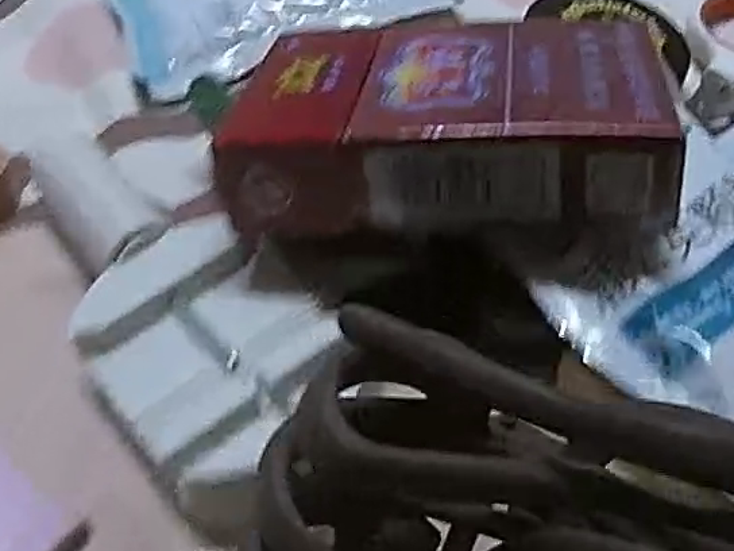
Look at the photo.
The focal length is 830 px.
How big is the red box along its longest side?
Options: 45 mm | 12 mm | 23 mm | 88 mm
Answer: 88 mm
